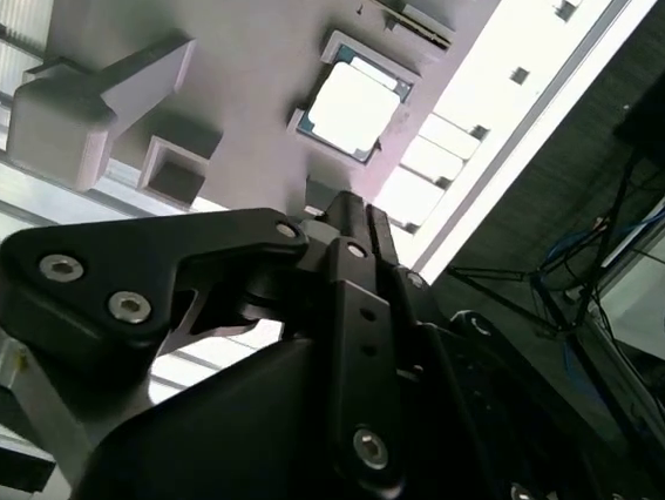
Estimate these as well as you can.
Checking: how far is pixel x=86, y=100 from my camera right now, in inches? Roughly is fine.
6 in
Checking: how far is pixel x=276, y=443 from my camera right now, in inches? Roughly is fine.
3 in
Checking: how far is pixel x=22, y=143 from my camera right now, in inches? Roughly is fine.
6 in
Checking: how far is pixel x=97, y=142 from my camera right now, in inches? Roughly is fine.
6 in
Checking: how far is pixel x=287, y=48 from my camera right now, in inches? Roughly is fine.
10 in
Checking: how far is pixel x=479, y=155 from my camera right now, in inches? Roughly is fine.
12 in
